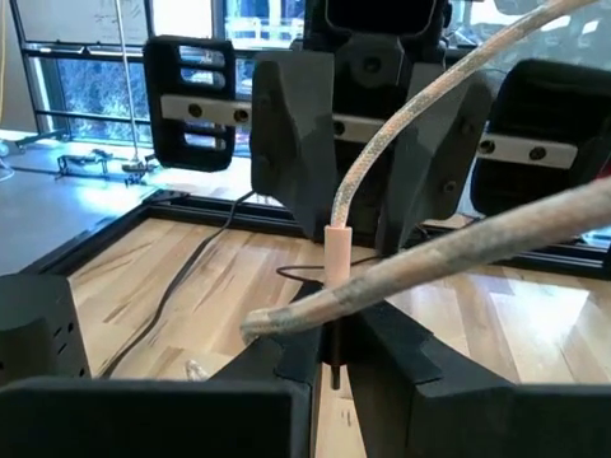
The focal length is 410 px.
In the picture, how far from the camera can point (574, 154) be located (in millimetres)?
168

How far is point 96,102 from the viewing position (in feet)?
11.423

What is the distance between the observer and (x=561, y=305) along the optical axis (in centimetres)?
55.6

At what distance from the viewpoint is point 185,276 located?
580 mm

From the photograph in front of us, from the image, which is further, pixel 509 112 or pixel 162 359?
pixel 162 359

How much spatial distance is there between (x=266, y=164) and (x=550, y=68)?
11.5 centimetres

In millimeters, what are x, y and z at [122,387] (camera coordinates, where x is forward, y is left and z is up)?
(35, 16, -14)

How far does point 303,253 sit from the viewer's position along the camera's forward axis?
0.662 metres

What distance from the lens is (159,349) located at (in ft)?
1.449

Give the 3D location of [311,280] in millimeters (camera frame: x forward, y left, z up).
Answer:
(601, -8, -75)

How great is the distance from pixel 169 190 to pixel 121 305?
1.169 ft

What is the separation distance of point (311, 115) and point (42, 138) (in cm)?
418.5

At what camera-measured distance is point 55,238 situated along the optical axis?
235.8 cm

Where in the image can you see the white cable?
[266,322]

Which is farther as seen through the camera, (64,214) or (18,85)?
(18,85)

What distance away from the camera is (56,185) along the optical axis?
313.6 cm

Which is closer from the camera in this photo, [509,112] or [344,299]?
[344,299]

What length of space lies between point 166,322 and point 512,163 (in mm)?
422
